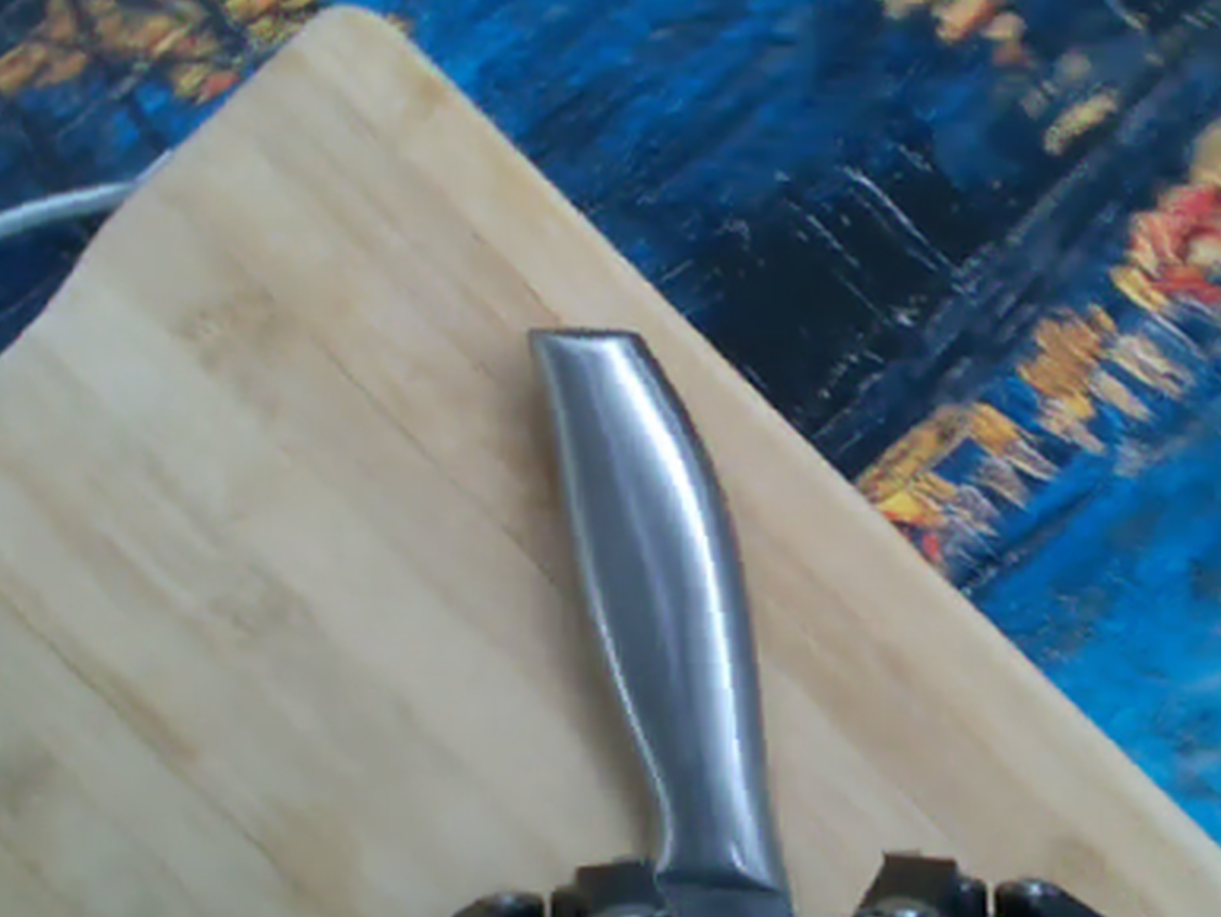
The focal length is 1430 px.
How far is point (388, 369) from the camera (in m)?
0.303
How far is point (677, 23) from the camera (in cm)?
31.4
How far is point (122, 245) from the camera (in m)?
0.304
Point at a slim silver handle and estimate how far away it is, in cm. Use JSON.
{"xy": [645, 509], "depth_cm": 28.8}
